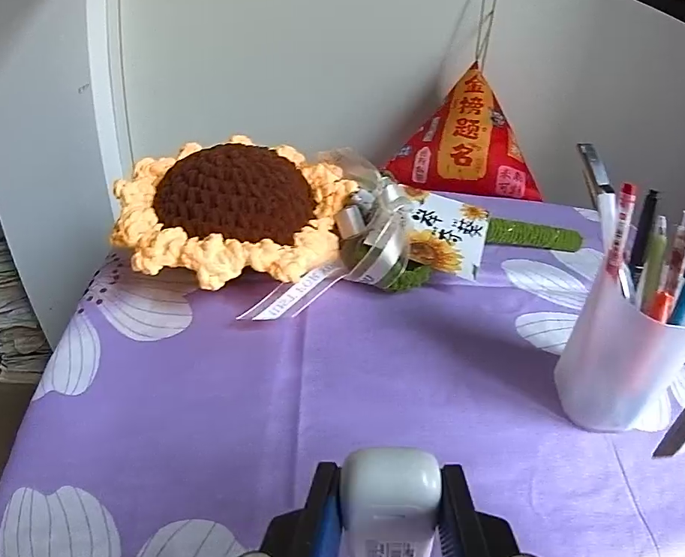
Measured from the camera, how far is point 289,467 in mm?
226

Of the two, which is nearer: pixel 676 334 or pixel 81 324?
pixel 676 334

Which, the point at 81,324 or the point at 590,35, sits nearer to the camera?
the point at 81,324

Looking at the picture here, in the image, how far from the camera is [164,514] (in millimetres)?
198

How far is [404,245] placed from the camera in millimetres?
334

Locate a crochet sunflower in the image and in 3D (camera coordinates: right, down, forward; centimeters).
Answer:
(231, 200), at (-8.0, -5.8, 32.5)

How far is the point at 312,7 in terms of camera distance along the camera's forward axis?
55.0cm

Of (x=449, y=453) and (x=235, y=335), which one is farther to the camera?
(x=235, y=335)

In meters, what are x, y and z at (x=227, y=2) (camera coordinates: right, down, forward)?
(-0.164, -0.382, 0.536)

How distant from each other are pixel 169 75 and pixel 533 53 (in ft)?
1.71

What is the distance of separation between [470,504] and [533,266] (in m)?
0.34

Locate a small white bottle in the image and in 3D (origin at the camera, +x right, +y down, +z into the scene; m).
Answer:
[393,519], at (0.012, 0.057, 0.100)

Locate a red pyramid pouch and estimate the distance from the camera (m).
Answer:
(467, 145), 0.541 m

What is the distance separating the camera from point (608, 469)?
224 mm

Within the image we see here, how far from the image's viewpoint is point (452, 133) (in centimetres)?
55.1

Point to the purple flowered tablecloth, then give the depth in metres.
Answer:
(259, 397), 0.265 metres

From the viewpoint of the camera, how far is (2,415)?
82.7 cm

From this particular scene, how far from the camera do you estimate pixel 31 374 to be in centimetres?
91.1

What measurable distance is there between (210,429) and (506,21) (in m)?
0.63

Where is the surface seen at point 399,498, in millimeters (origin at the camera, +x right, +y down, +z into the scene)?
(13, 51, 98)

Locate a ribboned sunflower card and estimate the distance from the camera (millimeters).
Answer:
[440, 239], 368 millimeters

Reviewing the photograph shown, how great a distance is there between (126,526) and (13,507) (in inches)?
3.10
